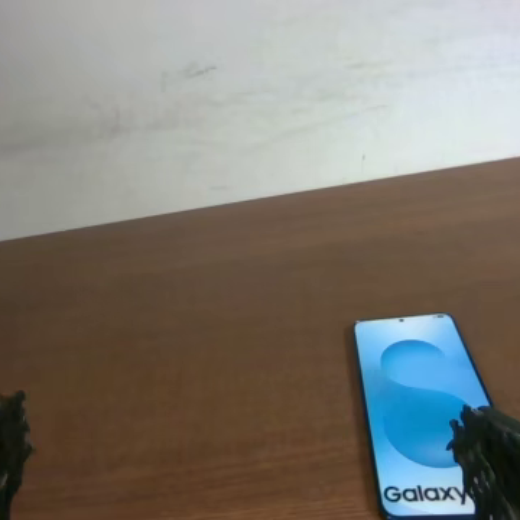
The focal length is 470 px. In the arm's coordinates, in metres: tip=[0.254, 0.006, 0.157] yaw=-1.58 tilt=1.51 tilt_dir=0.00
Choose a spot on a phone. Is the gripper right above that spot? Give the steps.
Phone: at (421, 382)
Spot straight below the gripper: below the picture
Gap right in the picture ≈ 0.084 m
Gap up in the picture ≈ 0.164 m
Picture right, in the arm's axes = (cos(yaw), sin(yaw)) = (cos(-1.58), sin(-1.58)) = (-0.009, -1.000)
Picture up, in the arm's axes = (-sin(yaw), cos(yaw)) = (1.000, -0.009)
Move = gap right * picture right + gap up * picture up = 0.084 * (-0.009, -1.000) + 0.164 * (1.000, -0.009) = (0.163, -0.085) m
Target = tip + move = (0.254, 0.006) + (0.163, -0.085) = (0.417, -0.079) m
Distance to move = sqrt(0.163^2 + (-0.085)^2) = 0.184 m
Lined up (within 0.02 m)? 0.184 >= 0.02, so no
